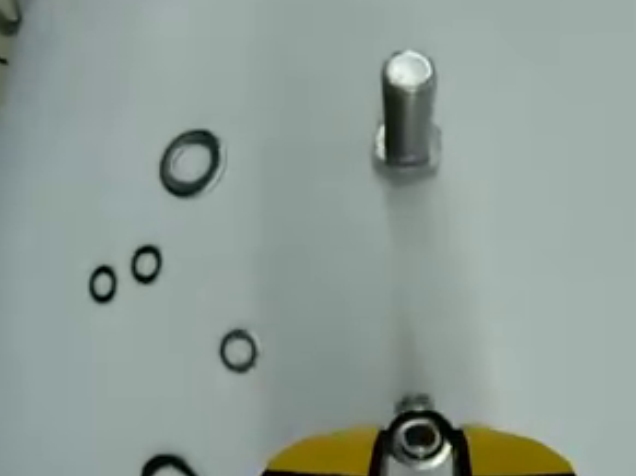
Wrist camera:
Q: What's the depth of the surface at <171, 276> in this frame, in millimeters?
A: 208 millimeters.
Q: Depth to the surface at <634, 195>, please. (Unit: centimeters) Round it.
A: 18 centimeters.
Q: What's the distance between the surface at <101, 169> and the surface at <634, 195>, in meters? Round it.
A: 0.27 meters.
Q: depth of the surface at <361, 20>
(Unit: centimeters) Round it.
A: 23 centimeters.
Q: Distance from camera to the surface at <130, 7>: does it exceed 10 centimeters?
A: Yes.
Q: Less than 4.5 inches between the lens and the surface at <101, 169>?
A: No.
